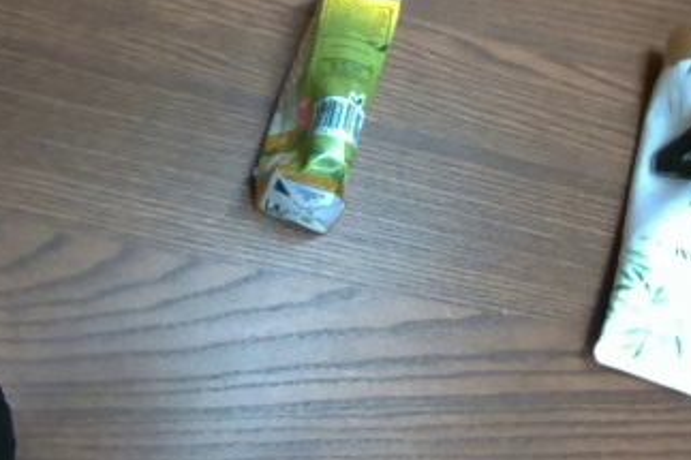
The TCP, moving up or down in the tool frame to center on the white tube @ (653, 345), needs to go 6.8 inches down.
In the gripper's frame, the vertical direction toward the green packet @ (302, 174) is down.
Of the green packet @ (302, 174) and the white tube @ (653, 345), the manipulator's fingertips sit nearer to the green packet.
